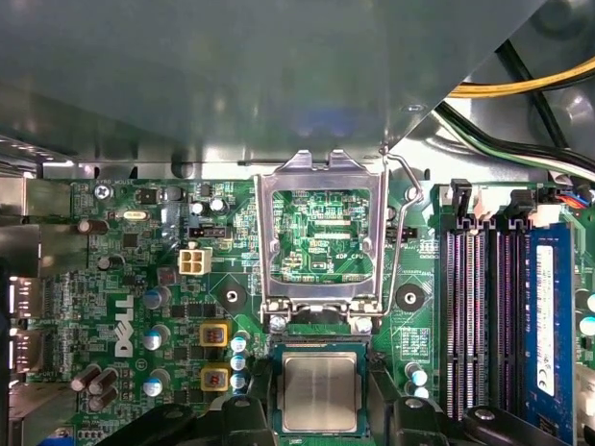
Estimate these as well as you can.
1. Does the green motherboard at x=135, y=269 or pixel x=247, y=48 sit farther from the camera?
the green motherboard at x=135, y=269
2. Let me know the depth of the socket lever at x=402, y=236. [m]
roughly 0.153 metres
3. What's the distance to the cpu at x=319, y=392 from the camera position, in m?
roughly 0.151 metres
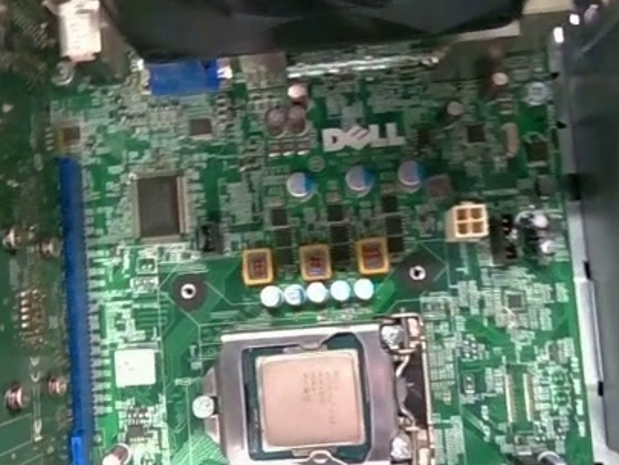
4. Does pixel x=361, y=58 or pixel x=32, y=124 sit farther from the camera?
pixel x=361, y=58
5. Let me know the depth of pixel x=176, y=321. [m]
roughly 0.197 metres
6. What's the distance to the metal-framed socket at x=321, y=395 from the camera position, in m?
roughly 0.188 metres
